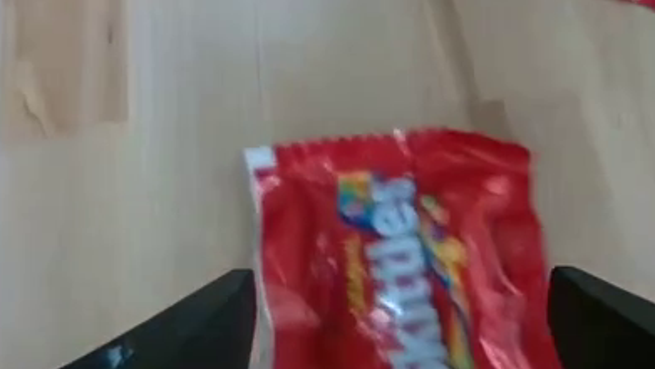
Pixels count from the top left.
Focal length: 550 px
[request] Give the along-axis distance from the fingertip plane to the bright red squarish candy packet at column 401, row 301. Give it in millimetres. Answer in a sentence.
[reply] The approach-axis offset between the TCP and the bright red squarish candy packet at column 401, row 301 is 27 millimetres.
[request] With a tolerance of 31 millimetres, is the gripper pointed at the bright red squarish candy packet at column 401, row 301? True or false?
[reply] true
